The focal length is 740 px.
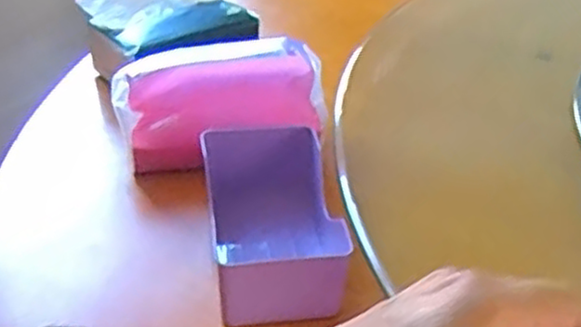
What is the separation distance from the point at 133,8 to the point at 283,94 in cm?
20.8

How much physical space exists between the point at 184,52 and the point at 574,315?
42.4 centimetres

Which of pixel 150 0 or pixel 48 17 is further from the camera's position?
pixel 48 17

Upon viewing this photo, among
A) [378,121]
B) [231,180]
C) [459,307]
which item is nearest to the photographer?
[459,307]

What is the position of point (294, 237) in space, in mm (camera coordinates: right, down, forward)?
(3, 58, 581)

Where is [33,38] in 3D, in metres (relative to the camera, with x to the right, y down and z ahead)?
(-0.547, -0.266, 1.579)

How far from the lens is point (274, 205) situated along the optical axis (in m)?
0.580

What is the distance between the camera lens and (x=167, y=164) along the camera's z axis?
0.601 m

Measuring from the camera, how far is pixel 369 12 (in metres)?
0.906

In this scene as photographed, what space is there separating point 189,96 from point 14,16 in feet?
3.486

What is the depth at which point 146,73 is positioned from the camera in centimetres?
60.9

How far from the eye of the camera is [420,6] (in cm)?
74.7

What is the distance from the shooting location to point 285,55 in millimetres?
610

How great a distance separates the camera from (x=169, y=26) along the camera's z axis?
706mm

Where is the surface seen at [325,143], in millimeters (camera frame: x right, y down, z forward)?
(29, -16, 604)

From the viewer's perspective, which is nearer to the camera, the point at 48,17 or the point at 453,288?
the point at 453,288

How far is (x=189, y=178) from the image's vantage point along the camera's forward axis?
1.956 ft

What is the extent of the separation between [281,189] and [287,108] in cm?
7.2

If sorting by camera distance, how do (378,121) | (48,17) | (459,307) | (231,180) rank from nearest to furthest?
(459,307) < (231,180) < (378,121) < (48,17)

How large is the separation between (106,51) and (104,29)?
0.094ft

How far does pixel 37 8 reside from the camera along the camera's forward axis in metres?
1.523

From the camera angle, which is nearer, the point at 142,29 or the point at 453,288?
the point at 453,288

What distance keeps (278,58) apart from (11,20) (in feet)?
3.562
